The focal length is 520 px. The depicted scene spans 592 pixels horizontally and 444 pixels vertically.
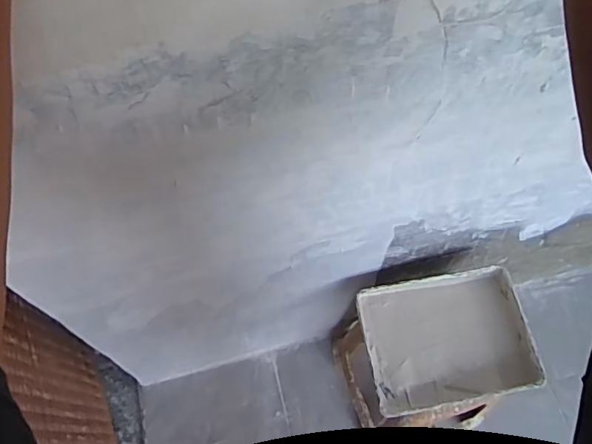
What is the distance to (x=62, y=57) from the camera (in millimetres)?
476

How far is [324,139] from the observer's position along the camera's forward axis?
69.1 cm

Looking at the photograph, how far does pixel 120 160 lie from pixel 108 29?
7.38 inches

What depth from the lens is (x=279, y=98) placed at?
601 mm

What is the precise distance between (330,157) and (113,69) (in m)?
0.323

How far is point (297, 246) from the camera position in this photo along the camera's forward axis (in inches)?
38.54

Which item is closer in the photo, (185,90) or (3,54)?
(3,54)

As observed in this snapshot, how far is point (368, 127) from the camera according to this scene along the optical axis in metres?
0.689

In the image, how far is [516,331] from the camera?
3.648 feet

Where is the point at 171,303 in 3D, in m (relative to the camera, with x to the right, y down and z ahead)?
(-0.253, 0.165, 1.064)

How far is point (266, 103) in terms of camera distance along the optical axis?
604 mm

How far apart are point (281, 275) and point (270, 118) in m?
0.516

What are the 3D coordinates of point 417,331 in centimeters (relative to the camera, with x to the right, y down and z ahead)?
(26.8, 24.0, 113.6)

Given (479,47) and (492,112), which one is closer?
(479,47)

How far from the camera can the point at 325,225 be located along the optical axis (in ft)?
3.048

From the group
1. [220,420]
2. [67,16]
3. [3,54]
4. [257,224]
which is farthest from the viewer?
[220,420]

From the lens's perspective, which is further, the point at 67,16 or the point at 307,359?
the point at 307,359

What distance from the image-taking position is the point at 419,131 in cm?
72.3

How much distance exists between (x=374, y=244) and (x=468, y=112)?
16.37 inches

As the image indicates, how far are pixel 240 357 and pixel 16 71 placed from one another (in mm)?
1197

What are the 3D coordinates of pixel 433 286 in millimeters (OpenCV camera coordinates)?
(310, 145, 1165)

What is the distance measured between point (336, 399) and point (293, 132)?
3.501 feet

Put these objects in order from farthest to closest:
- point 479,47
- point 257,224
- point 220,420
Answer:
point 220,420, point 257,224, point 479,47
